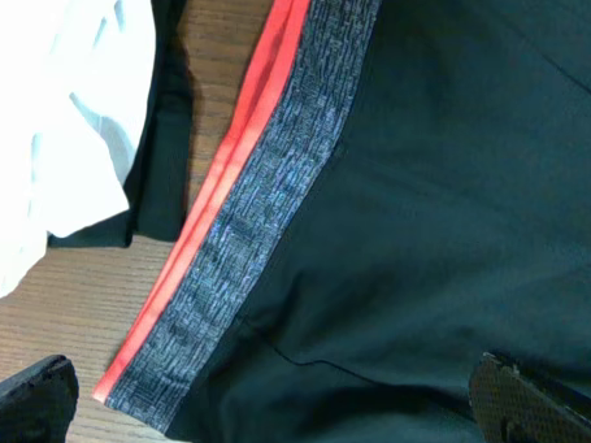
**Question:** what is distance of the spot at 399,343 to the camera
(Unit: meters) Answer in JSON.
**Answer:** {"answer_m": 0.247}

**Question:** Who is nearer to the camera, the spot at 504,376 or the spot at 163,394? Answer in JSON.
**Answer:** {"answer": "spot at 504,376"}

**Question:** What is the distance between the camera and the spot at 507,344 (meters)? Answer in JSON.
**Answer:** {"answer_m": 0.249}

**Question:** What's the distance to the spot at 27,233 from the camera position (meters)? Answer in JSON.
**Answer:** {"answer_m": 0.190}

**Question:** is the camera less than 0.093 m away from the spot at 560,26
Answer in JSON.
**Answer:** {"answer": false}

**Question:** How far does the spot at 507,344 sit from the spot at 27,233 (meters)? Answer in JSON.
**Answer:** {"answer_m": 0.263}

**Question:** Between the spot at 399,343 and the spot at 163,394, what's the distance (meters)? Answer in JSON.
**Answer:** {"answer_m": 0.143}

